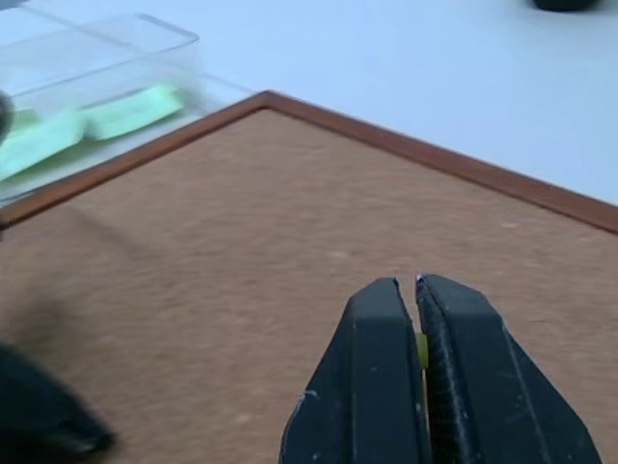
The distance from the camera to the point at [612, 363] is 190 mm.
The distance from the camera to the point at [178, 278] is 250 mm.
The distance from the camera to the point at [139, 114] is 392 mm.
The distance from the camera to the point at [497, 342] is 72 mm.
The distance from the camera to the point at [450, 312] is 79 mm.
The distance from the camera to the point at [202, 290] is 241 mm.
